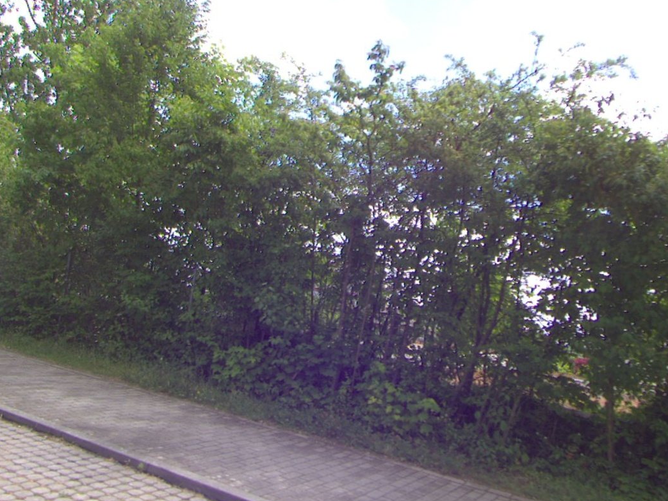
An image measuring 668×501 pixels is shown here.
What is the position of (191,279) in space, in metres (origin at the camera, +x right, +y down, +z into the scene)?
(-2.14, 0.42, 9.53)

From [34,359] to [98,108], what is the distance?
3583 millimetres

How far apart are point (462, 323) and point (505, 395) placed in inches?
45.0

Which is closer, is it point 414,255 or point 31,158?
point 414,255

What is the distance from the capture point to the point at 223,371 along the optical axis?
26.4ft

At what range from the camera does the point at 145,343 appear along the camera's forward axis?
9234 mm

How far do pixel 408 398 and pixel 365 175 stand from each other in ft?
8.33

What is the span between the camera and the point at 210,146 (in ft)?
27.7

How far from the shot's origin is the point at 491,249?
287 inches

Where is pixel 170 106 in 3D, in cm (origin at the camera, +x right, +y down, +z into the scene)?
(-228, -192, 893)

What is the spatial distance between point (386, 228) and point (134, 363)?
4067mm

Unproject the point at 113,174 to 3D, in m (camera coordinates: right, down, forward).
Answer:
(-3.17, -1.04, 9.23)

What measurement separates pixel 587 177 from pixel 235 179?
427 cm

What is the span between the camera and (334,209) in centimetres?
762

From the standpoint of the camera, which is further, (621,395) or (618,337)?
(621,395)

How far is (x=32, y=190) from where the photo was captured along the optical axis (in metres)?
10.3

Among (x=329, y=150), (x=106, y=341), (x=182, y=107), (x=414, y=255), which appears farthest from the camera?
(x=106, y=341)

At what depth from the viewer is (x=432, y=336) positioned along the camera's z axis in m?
7.19

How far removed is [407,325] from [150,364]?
11.7 ft

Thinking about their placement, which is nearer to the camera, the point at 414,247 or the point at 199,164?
the point at 414,247

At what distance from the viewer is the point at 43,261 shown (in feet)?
34.9

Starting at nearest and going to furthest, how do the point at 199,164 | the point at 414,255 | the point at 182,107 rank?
the point at 414,255 → the point at 199,164 → the point at 182,107

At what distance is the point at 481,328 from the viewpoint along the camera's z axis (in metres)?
6.91
